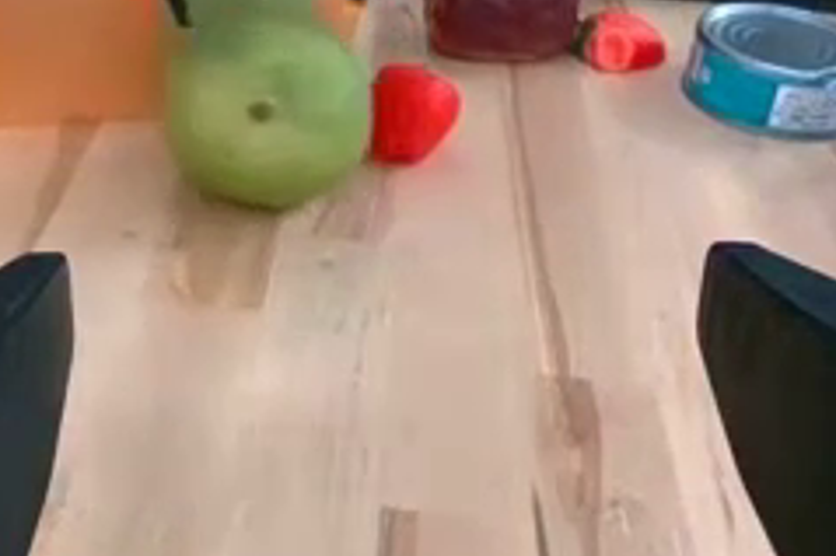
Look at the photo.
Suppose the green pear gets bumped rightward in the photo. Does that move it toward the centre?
Yes.

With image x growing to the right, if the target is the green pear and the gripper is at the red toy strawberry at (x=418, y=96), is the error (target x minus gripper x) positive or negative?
Negative.

